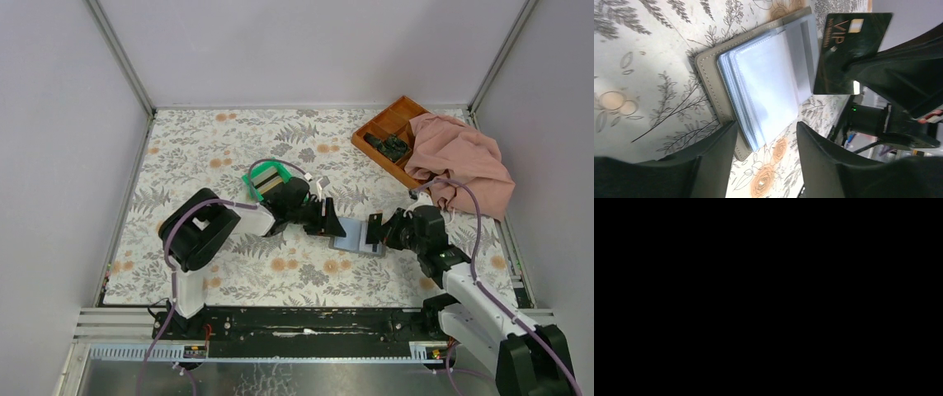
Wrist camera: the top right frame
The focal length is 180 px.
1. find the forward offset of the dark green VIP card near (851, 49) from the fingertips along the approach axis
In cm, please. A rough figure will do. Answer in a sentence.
The gripper's remaining advance to be level with the dark green VIP card near (851, 49) is 6cm.
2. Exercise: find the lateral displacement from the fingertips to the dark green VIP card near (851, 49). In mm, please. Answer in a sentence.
The off-center distance of the dark green VIP card near (851, 49) from the gripper centerline is 78mm right.
